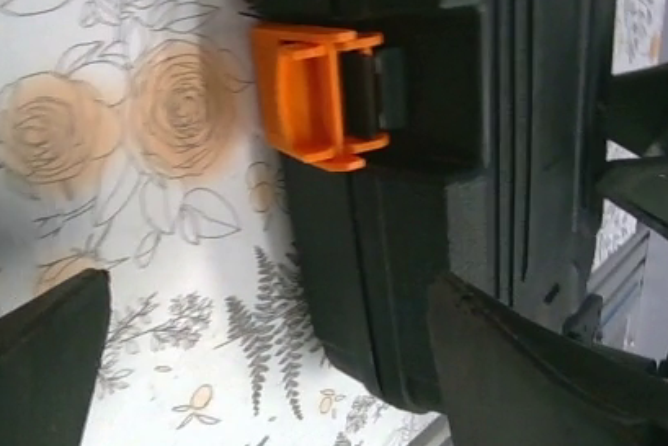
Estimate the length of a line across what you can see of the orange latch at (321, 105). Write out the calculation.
Physical size ≈ 3.7 cm
Edge pixels: (316, 26), (326, 168)
Size in the image = √((326 - 316)² + (168 - 26)²) = 142 px
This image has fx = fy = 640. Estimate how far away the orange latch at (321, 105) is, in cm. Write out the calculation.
Depth = focal length · physical size / size in the image = 640 · 3.7 / 142 = 16.7 cm
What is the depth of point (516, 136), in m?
0.186
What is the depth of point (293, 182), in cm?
19.9
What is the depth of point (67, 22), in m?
0.146
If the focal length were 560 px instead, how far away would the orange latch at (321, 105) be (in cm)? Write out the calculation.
Depth = focal length · physical size / size in the image = 560 · 3.7 / 142 = 14.6 cm
